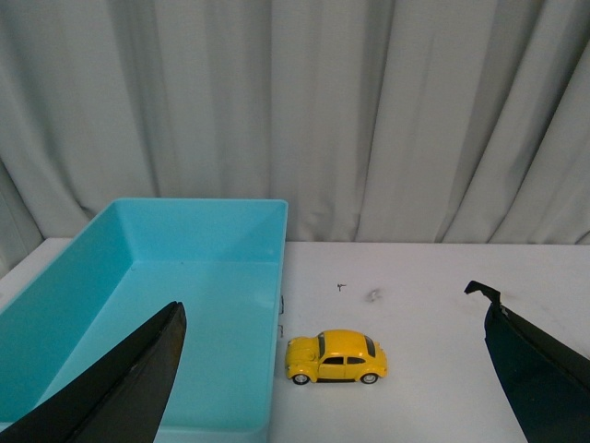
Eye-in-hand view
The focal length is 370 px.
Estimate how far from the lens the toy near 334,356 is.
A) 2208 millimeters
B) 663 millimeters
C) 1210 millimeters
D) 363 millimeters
D)
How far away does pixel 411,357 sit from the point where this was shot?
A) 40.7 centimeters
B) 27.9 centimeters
A)
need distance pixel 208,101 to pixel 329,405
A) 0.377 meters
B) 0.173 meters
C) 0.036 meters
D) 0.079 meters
A)
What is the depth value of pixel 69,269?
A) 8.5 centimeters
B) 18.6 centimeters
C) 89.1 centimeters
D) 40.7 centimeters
D)
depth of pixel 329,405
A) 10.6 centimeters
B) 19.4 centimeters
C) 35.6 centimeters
C)
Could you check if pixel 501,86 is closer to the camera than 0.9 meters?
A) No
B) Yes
B)
